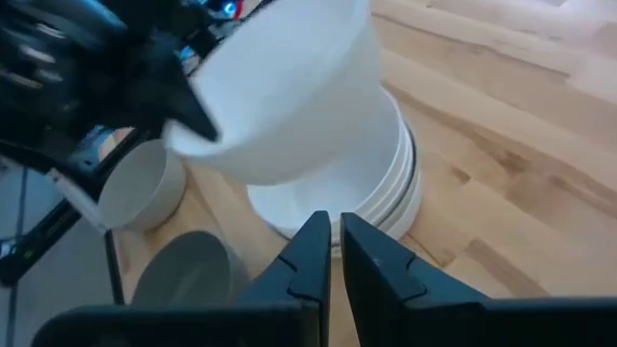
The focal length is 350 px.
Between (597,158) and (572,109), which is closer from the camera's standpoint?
(597,158)

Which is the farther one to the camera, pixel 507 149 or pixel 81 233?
pixel 81 233

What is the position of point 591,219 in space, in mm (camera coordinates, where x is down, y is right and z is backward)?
(38, 234, -287)

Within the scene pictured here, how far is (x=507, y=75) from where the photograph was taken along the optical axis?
1.276 feet

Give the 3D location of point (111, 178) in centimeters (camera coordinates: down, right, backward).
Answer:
(0.8, -34.7, -61.7)

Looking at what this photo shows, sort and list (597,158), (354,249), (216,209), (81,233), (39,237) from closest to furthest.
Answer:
(354,249) < (597,158) < (216,209) < (81,233) < (39,237)

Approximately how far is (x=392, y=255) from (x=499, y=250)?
0.930 ft

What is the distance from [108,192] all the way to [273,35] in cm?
48.2

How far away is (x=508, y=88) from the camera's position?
1.249 ft

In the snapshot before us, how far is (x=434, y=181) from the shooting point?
37.3 cm

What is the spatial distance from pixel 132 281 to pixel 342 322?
0.360 meters

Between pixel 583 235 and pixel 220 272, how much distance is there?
387mm

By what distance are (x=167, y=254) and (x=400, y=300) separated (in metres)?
0.445

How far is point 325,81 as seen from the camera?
0.584ft

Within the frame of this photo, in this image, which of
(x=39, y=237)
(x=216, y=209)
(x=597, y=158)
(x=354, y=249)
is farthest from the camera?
(x=39, y=237)

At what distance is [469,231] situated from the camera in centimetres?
33.1

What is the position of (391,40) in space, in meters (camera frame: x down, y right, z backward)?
(-0.197, 0.122, -0.513)

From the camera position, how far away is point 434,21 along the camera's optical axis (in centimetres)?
48.8

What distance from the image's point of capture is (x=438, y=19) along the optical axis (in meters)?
0.485

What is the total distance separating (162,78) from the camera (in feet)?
0.783

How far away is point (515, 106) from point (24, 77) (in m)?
0.416

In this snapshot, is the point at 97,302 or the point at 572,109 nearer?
the point at 572,109

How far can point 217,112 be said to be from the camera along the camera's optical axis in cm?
26.9
